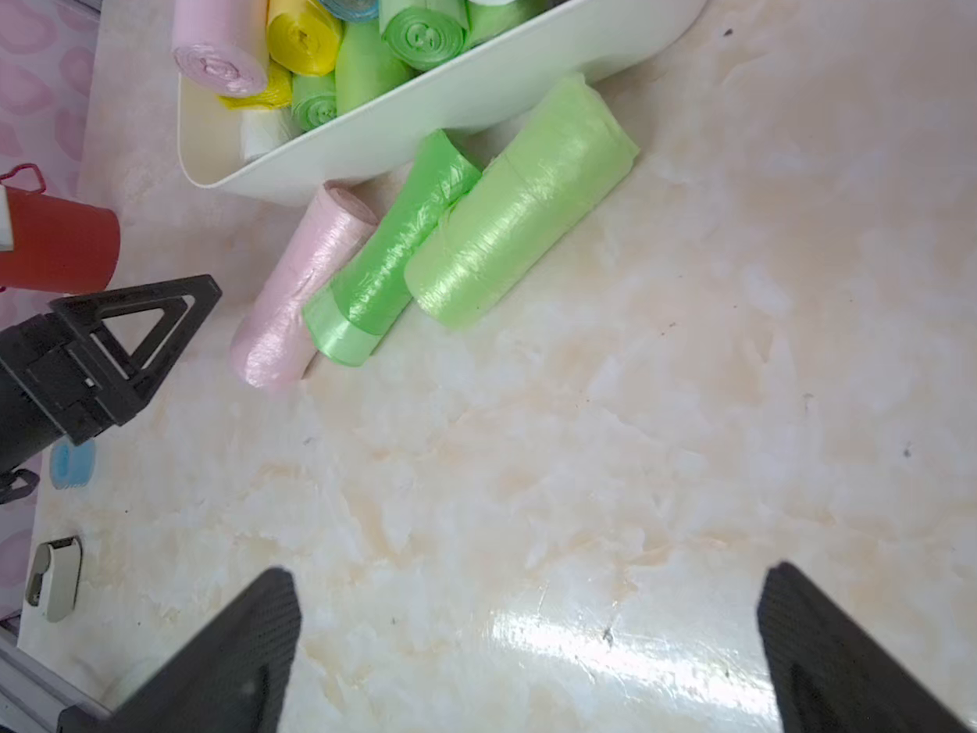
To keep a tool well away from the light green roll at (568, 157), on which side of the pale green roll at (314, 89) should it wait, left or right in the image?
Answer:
left
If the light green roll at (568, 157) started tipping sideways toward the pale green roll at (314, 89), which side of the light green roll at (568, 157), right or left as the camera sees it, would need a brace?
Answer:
left
